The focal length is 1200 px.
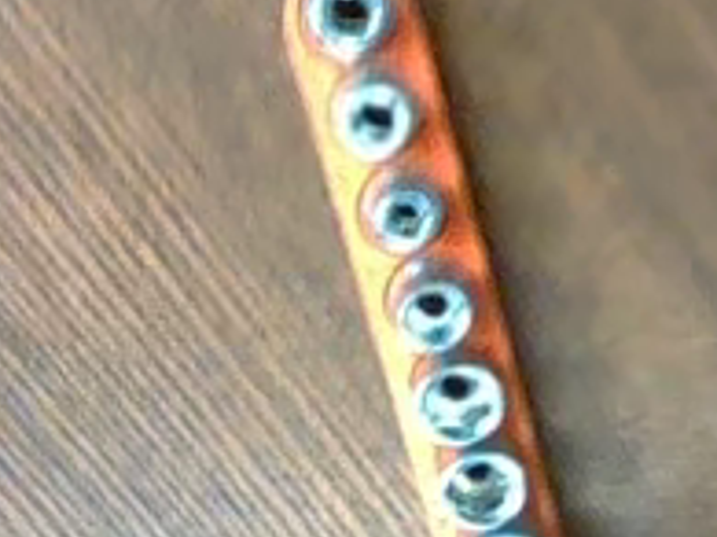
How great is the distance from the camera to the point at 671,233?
0.568ft

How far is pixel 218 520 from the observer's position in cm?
18.6

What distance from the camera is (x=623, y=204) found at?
17.2 centimetres

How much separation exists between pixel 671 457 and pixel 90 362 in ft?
0.281

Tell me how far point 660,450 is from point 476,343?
39 millimetres

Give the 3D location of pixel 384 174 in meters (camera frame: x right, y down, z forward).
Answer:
(0.004, -0.012, 0.159)

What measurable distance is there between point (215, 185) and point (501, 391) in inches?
1.89

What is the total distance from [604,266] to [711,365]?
0.077 ft

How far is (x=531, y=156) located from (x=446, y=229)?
0.020m

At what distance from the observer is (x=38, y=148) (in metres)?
0.175

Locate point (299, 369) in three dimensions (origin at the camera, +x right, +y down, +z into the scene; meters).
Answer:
(-0.008, 0.015, 0.180)

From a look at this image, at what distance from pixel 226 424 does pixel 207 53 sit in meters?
0.052

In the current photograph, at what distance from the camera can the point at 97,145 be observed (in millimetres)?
174

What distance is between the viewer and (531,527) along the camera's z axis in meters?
0.167

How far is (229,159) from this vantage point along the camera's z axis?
0.174 m

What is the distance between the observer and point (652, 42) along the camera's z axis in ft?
0.548

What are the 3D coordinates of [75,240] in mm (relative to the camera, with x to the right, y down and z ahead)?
(-37, -3, 177)

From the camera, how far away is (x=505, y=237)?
174 mm
